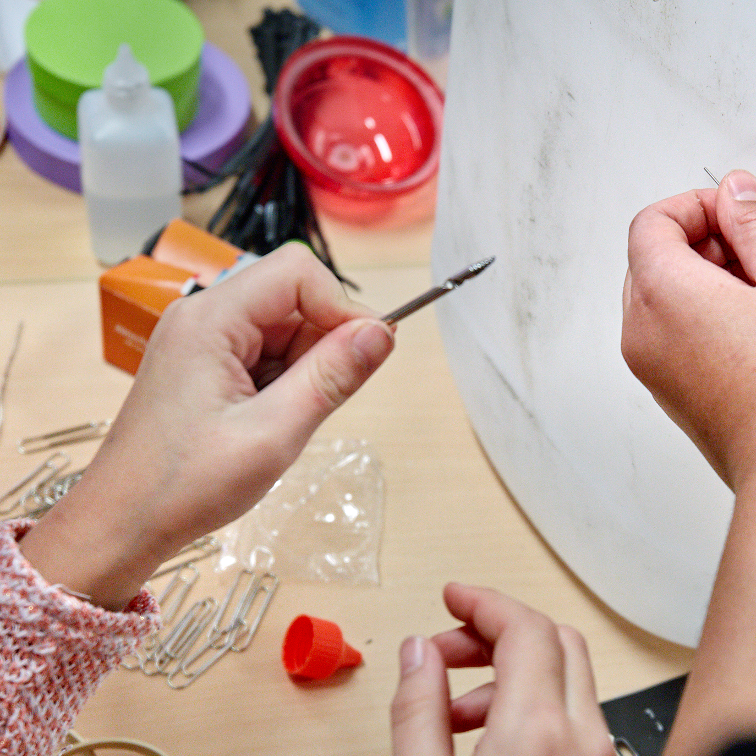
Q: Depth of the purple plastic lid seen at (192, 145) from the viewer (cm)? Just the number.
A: 86.0
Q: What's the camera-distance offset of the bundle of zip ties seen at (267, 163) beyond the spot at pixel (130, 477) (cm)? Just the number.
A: 26.3
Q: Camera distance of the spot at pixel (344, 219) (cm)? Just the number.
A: 86.2
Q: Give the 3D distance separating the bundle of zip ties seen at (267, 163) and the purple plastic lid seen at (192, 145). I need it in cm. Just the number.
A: 5.2
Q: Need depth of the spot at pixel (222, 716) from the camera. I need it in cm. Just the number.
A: 65.4
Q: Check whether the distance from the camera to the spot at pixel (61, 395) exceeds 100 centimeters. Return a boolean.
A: False
